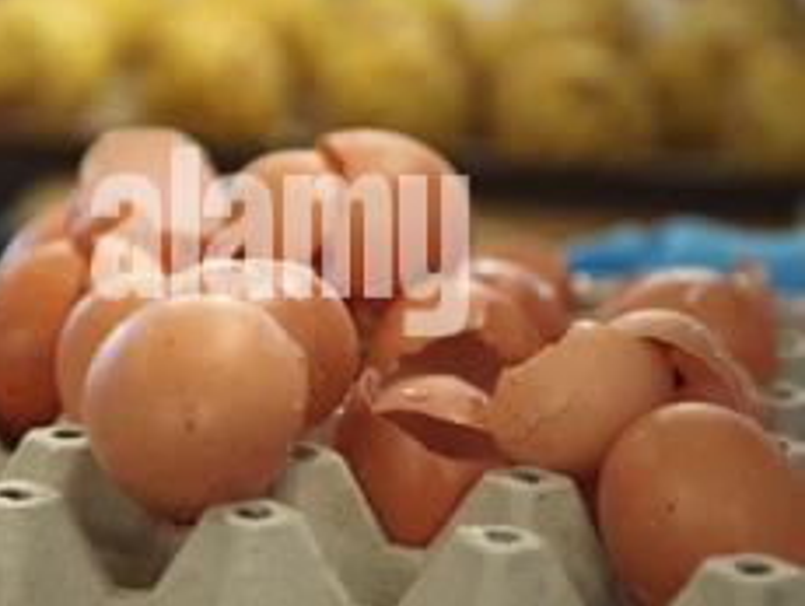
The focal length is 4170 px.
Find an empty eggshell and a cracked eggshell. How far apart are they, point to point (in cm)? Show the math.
Empty eggshell: pixel (194, 404), depth ≈ 83.7 cm
Cracked eggshell: pixel (292, 317), depth ≈ 86.7 cm
Difference in the image plane ≈ 2.6 cm
Depth difference = 86.7 - 83.7 = 3.0 cm
Distance = sqrt(difference in the image plane^2 + depth difference^2) = sqrt(2.6^2 + 3.0^2) = 4.0 cm
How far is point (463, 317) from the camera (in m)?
0.891
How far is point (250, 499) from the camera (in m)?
0.856
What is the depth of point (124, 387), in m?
0.845
